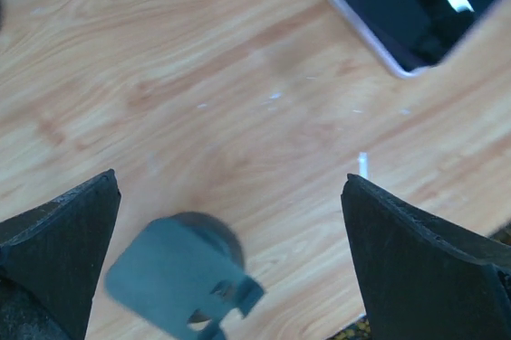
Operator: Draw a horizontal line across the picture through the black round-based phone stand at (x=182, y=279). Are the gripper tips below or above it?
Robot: The gripper tips appear above the black round-based phone stand at (x=182, y=279) in the picture.
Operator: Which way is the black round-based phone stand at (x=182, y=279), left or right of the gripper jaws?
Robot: Left, as far as I can tell.
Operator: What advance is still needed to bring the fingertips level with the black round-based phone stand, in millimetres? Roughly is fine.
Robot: 12 millimetres.
